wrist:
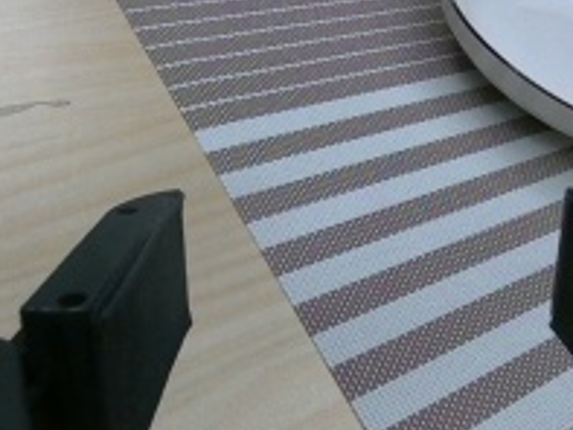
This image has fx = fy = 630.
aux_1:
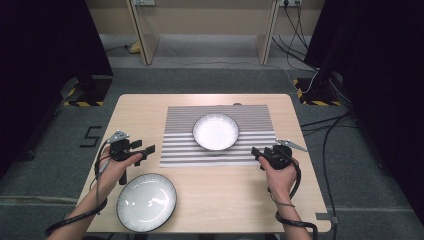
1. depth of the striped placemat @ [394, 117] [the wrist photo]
Roughly 265 mm from the viewpoint.
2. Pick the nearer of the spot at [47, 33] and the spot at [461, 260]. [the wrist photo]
I'd say the spot at [461, 260].
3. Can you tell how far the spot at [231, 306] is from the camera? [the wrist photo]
I'd estimate 196 mm.
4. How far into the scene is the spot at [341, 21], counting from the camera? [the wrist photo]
The depth is 304 mm.
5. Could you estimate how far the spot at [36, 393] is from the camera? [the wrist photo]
That's 71 mm.
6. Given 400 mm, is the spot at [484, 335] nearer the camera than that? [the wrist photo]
yes
